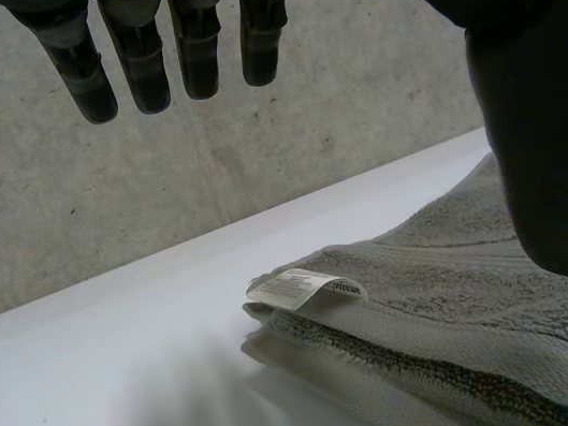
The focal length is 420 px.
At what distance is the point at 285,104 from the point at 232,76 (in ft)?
0.32

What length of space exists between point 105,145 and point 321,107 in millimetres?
357

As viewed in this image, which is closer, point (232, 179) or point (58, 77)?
point (58, 77)

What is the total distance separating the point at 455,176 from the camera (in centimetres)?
60.8

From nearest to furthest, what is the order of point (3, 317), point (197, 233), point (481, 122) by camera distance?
point (3, 317), point (197, 233), point (481, 122)

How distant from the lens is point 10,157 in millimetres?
558

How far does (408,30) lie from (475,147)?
0.824 feet

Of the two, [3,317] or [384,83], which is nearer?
[3,317]

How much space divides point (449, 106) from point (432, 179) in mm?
303

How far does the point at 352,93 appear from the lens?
29.90 inches

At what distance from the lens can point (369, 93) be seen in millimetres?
773

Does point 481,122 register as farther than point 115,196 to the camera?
Yes

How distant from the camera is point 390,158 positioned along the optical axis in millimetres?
804

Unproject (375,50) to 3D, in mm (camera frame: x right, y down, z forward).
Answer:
(164, -291, 769)

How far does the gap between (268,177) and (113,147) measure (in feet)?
0.81

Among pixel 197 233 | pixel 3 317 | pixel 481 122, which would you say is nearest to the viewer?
pixel 3 317

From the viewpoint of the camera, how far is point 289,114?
28.13 inches

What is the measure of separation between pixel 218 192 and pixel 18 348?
0.35 m

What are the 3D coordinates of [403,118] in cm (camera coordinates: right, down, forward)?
(22.5, -17.8, 80.8)

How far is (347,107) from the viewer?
757 millimetres

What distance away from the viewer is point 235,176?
2.252 feet

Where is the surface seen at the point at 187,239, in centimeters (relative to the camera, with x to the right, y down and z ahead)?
(-15.2, 4.3, 66.2)

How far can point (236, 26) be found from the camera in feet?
2.18
